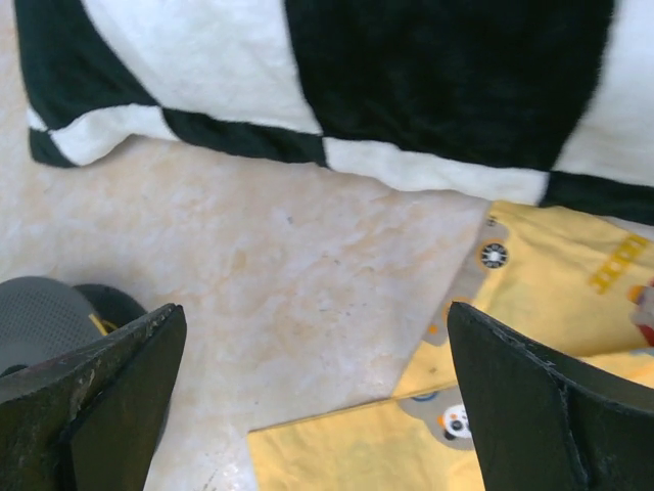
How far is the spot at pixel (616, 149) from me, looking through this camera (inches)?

Maybe 9.0 in.

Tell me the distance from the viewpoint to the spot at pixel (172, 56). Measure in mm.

281 mm or so.

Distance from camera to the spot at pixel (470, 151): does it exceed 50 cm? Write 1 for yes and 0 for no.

0

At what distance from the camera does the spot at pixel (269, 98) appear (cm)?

Depth: 28.7 cm.

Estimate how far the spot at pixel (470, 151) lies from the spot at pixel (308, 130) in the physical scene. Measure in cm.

It comes to 11.0 cm.

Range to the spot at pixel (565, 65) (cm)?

Somewhere near 19.4 cm.

